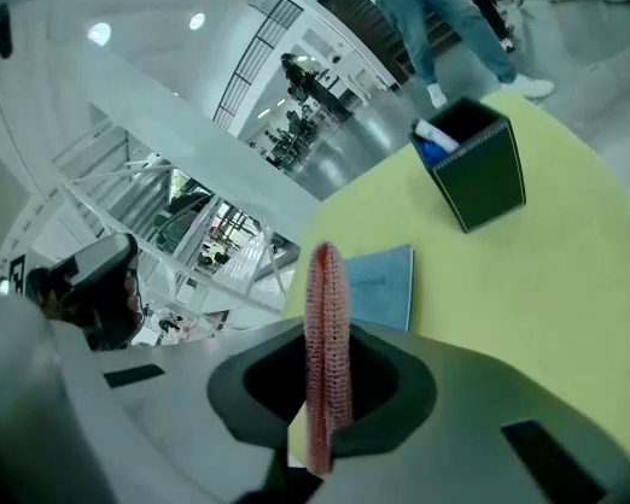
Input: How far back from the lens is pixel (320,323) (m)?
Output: approx. 0.085 metres
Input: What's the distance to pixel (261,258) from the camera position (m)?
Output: approx. 1.065 metres
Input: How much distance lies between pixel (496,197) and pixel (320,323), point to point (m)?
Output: approx. 0.210 metres
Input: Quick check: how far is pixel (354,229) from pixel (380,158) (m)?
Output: approx. 1.088 metres
